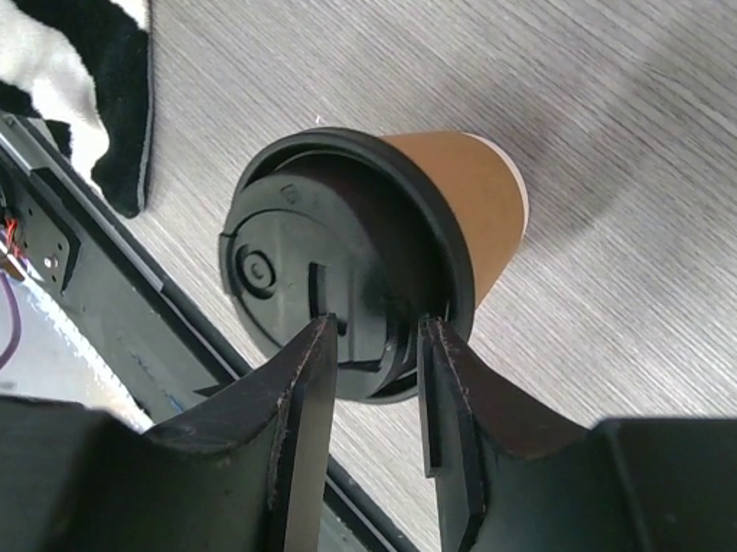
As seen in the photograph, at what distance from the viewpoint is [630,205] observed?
20.4 cm

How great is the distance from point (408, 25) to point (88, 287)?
350 millimetres

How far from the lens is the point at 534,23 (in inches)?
7.89

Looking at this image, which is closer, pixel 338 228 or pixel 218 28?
pixel 338 228

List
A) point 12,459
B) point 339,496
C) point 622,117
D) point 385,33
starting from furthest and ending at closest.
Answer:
point 339,496, point 385,33, point 622,117, point 12,459

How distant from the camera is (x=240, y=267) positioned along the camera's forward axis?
0.179 meters

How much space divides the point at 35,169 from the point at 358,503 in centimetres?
35.5

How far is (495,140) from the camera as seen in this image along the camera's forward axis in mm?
225

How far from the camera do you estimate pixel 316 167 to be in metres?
0.154

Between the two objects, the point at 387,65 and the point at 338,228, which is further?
the point at 387,65

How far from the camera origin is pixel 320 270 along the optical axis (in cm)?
15.8

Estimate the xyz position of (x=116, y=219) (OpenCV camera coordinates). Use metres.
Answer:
(-0.185, -0.042, 0.419)

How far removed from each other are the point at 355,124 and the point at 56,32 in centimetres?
18.1

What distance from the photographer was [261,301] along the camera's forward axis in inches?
6.99

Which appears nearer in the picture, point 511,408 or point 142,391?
point 511,408

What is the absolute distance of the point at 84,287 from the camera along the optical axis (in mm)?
462

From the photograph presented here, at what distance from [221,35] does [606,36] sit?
0.190 meters

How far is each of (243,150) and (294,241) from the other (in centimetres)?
16.8

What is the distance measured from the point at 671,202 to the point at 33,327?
560 millimetres

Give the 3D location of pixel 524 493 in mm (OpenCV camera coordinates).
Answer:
(14, 19, 50)

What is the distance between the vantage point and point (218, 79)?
30.0cm

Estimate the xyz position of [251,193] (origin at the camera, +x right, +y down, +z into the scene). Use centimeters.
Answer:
(-3.4, -2.4, 16.4)

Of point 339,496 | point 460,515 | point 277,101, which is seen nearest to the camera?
point 460,515
